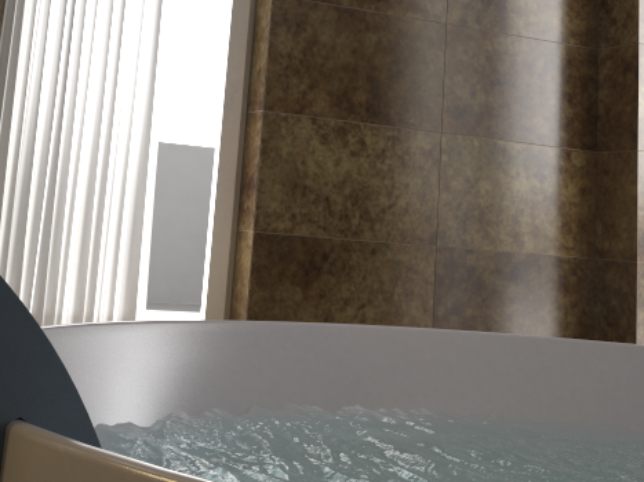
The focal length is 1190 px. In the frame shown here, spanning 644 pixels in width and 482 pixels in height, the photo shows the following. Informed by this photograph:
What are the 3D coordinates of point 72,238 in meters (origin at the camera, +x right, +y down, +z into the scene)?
(-0.68, -0.01, 3.34)

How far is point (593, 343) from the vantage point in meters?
2.31

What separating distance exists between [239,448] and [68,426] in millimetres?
728

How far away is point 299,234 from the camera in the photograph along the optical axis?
12.0 feet

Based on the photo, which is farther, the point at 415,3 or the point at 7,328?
the point at 415,3

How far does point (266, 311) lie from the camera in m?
3.62

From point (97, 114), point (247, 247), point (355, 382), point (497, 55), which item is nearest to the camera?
point (355, 382)

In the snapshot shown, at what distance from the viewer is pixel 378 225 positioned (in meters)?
3.79

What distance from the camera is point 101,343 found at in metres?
1.79

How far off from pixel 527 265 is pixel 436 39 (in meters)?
0.80

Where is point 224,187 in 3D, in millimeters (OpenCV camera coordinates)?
(-295, -160, 3655)

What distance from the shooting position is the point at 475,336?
229 centimetres

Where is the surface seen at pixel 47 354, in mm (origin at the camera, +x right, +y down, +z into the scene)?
(-204, 82, 924)

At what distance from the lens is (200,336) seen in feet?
6.54

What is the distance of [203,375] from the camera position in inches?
76.8

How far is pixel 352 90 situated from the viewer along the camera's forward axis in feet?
12.2

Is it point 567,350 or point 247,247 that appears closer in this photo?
point 567,350

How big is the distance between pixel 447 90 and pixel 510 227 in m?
0.50

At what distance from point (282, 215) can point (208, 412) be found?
176 centimetres

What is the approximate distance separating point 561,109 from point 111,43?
1612 mm

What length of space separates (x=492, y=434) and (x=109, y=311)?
63.8 inches

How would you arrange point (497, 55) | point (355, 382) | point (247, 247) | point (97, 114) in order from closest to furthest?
point (355, 382), point (97, 114), point (247, 247), point (497, 55)
